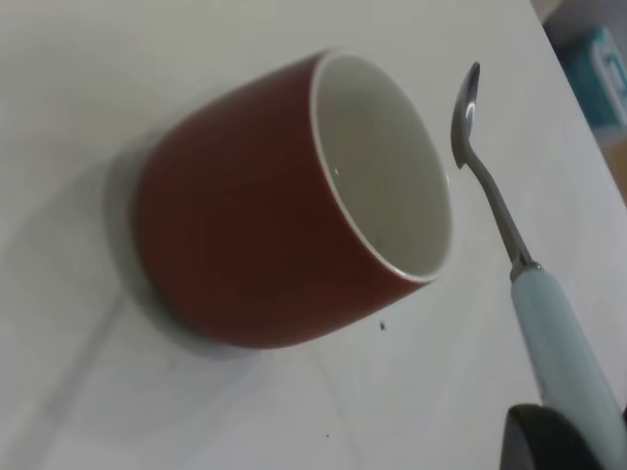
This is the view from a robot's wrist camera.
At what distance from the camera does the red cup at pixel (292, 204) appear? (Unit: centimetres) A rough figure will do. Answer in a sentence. From where the picture was taken, the red cup at pixel (292, 204) is about 22 centimetres away.
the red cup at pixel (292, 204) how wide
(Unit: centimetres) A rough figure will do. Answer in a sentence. The red cup at pixel (292, 204) has a width of 11 centimetres.
